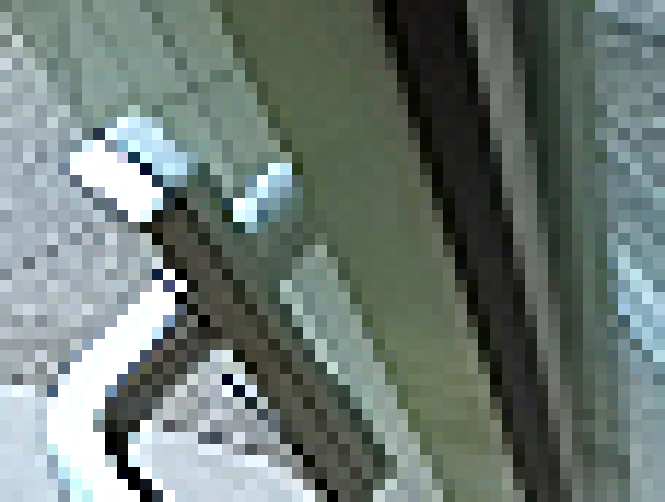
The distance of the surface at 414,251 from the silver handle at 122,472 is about 3.9 in.
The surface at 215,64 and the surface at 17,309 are 50.4 in apart.
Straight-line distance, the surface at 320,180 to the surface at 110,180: 2.1 in.
